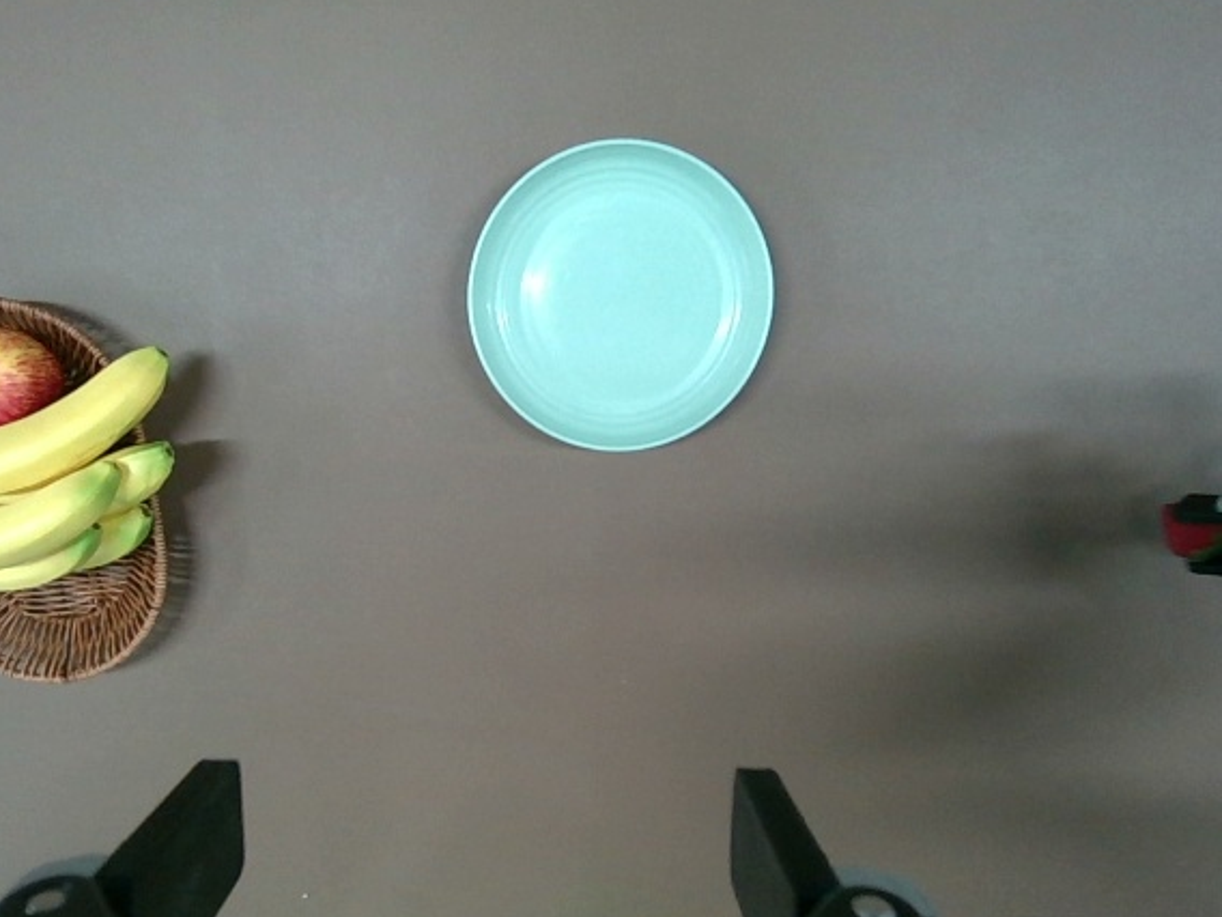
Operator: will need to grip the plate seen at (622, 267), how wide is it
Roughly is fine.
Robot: 20 centimeters.
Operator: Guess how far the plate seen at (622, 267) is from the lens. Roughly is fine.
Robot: 56 centimeters.
